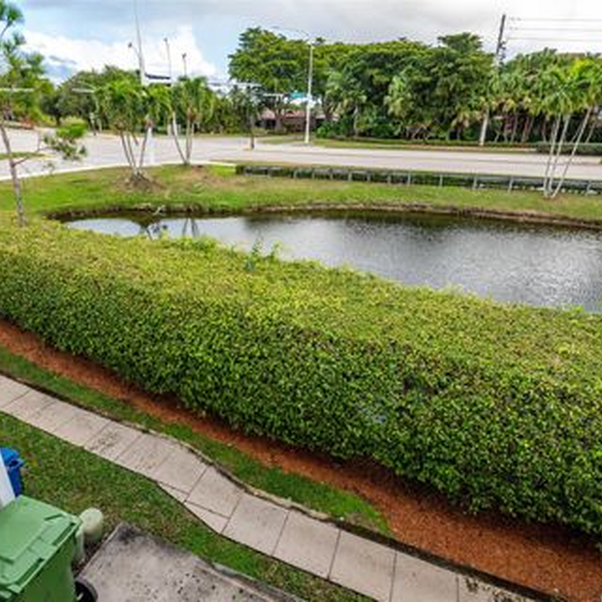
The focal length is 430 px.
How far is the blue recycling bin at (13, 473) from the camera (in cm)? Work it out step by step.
Edge pixels: (6, 446), (22, 494)
Physical size: about 40.8 cm
Size in pixels = sqrt((22 - 6)^2 + (494 - 446)^2) = 51 px
Distance = focal length * physical size / size in pixels = 430 * 40.8 / 51 = 344.0 cm
